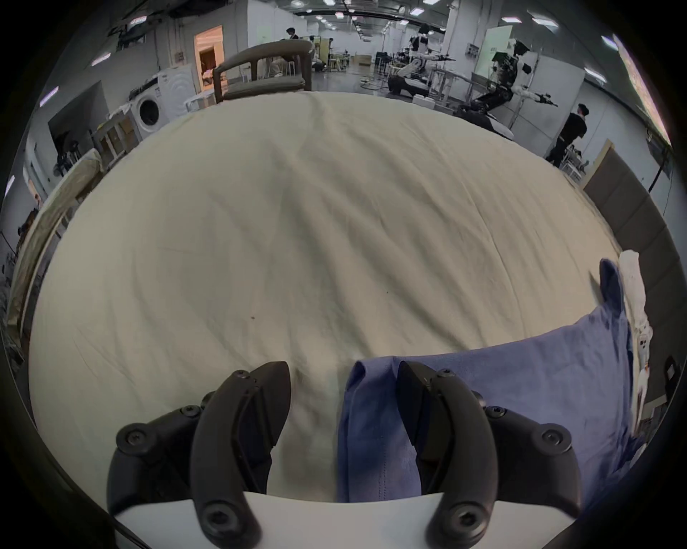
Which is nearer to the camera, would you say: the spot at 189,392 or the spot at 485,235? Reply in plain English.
In the depth comparison of the spot at 189,392 and the spot at 485,235, the closer one is the spot at 189,392.
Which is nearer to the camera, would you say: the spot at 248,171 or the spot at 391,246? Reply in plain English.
In the depth comparison of the spot at 248,171 and the spot at 391,246, the closer one is the spot at 391,246.
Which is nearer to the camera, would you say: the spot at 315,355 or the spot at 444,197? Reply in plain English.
In the depth comparison of the spot at 315,355 and the spot at 444,197, the closer one is the spot at 315,355.
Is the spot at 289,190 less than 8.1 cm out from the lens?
no
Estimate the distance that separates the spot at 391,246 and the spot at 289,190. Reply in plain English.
The real-world distance between the spot at 391,246 and the spot at 289,190 is approximately 11.1 cm.
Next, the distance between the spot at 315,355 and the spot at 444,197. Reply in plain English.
The spot at 444,197 lies at a distance from the spot at 315,355 of about 20.3 cm.
